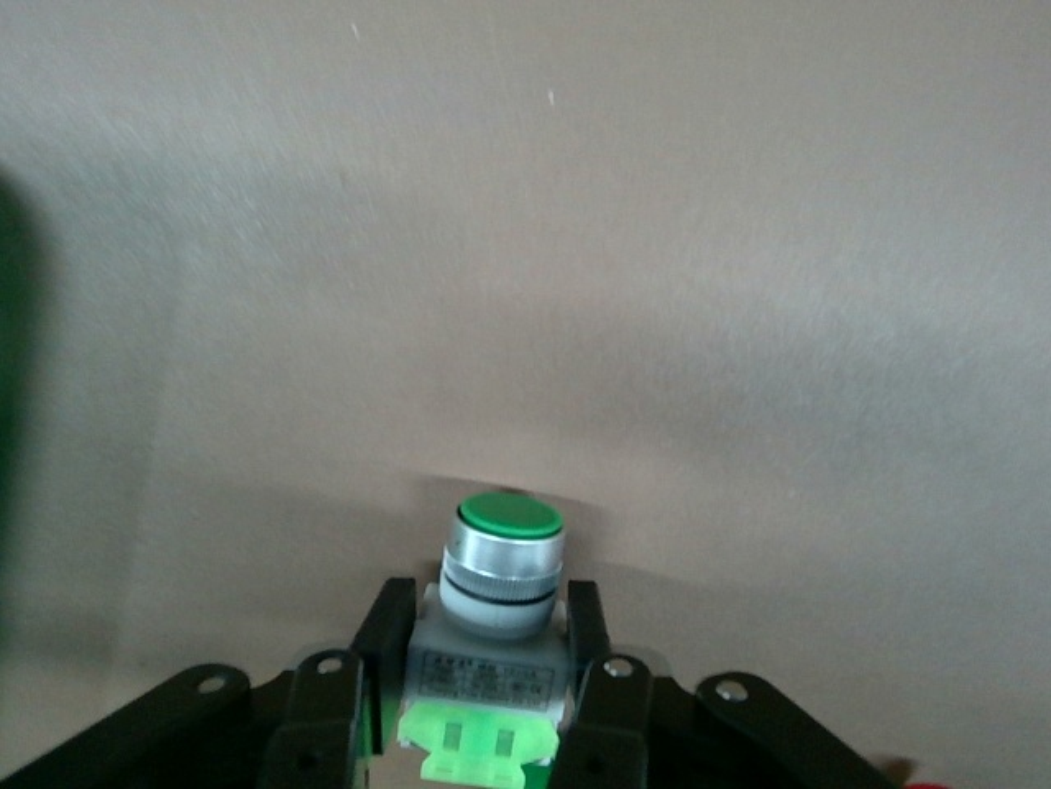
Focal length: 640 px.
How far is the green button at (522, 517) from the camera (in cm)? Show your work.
Physical size ≈ 2.4 cm
Opposite edges: (460, 509), (562, 522)
Size in pixels = sqrt((562 - 460)^2 + (522 - 509)^2) = 103 px
Depth = focal length * physical size / size in pixels = 640 * 2.4 / 103 = 14.9 cm
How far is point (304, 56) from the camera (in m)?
0.145
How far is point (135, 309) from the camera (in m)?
0.154
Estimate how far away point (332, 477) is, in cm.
16.3
